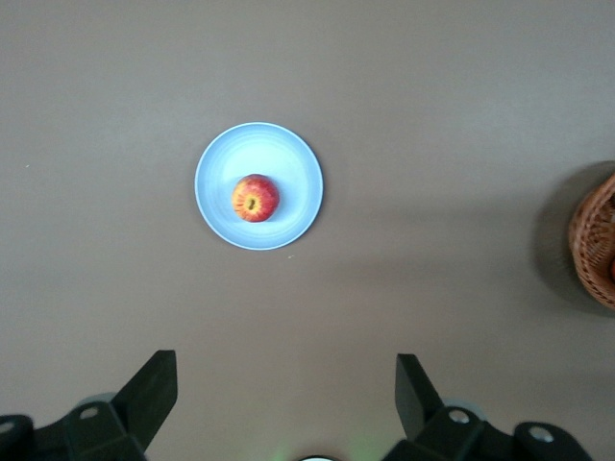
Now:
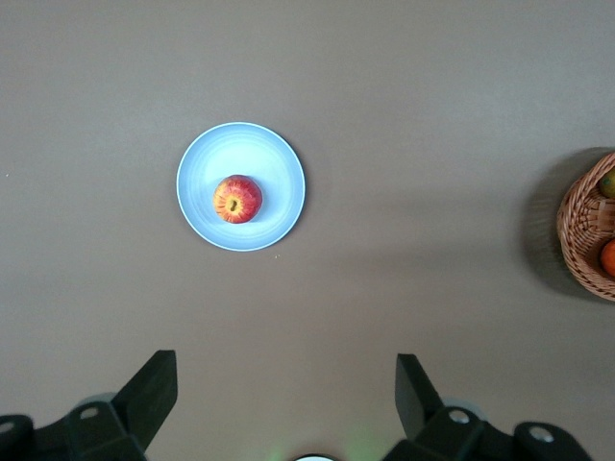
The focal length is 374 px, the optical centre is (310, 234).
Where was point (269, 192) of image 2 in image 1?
[286, 192]
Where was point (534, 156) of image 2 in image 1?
[549, 167]
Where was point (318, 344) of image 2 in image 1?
[328, 345]
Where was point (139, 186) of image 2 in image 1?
[157, 182]
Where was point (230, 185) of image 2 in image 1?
[249, 184]
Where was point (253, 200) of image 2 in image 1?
[271, 199]
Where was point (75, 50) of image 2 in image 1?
[101, 45]
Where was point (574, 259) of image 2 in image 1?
[585, 270]
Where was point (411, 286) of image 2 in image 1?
[423, 291]
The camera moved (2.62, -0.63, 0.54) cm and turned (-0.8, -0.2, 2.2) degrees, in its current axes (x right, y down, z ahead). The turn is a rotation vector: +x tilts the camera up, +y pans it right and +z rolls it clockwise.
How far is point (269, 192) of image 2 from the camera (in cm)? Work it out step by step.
Same point in image 1: (286, 192)
Lens distortion: small
Without the rotation = (286, 192) rotated by (0.8, 0.2, -2.2) degrees = (286, 188)
Disparity in x = 286 - 269 = 17 px
Pixels from centre = 286 - 310 = -24 px
Depth = (focal length * move right - pixels from centre * move ahead) / disparity = (374 * 2.62 - (-24) * 0.54) / 17 = (979.88 - (-12.96)) / 17 = 992.84 / 17 = 58.4 cm
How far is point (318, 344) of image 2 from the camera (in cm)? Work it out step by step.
Same point in image 1: (328, 345)
Lens distortion: small
Without the rotation = (328, 345) rotated by (0.8, 0.2, -2.2) degrees = (333, 339)
Disparity in x = 333 - 318 = 15 px
Pixels from centre = 333 - 310 = 23 px
Depth = (focal length * move right - pixels from centre * move ahead) / disparity = (374 * 2.62 - 23 * 0.54) / 15 = (979.88 - 12.42) / 15 = 967.46 / 15 = 64.5 cm
